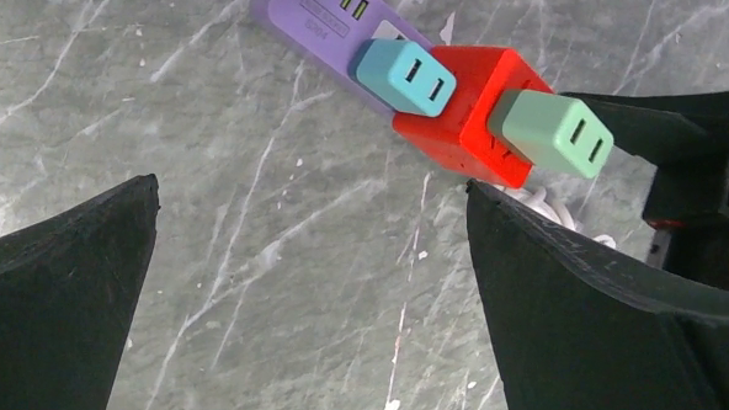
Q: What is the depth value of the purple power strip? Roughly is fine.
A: That's 0.29 m.
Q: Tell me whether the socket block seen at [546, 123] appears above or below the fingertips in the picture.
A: In the picture, the socket block seen at [546, 123] is above the fingertips.
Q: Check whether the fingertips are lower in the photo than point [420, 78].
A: Yes.
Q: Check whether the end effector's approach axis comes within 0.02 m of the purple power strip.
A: No
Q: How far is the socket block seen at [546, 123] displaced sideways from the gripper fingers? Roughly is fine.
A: About 0.10 m right.
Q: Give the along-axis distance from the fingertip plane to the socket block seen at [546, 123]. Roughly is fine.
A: 0.07 m or so.
